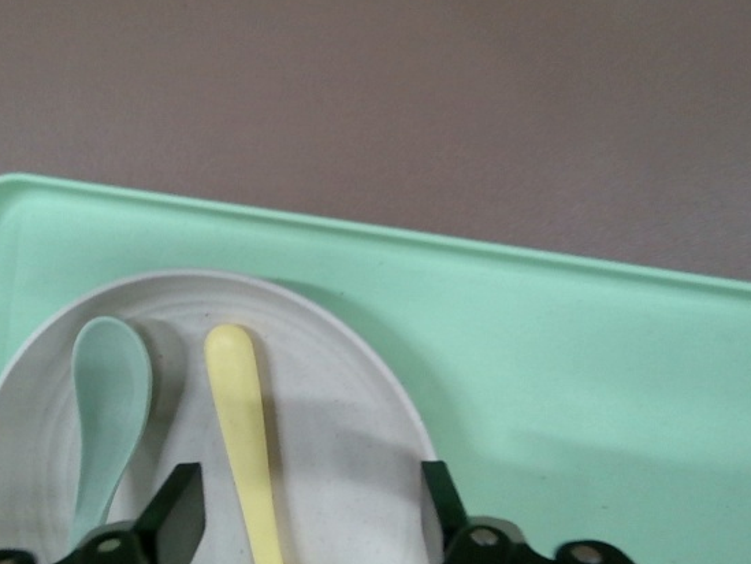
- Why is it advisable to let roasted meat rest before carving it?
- Resting helps the meat retain its juices when it is carved.
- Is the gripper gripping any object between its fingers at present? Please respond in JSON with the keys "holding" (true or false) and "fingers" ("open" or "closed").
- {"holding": false, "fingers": "open"}
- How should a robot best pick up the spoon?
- It should grasp the spoon gently across its narrow handle and lift it straight up.
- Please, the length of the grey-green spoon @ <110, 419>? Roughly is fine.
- approx. 0.08 meters
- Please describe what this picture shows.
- The picture shows a pale plate holding a grey-green spoon and a yellow utensil, set on a light-green tray on a brownish surface, with black gripper fingers at the lower edge.
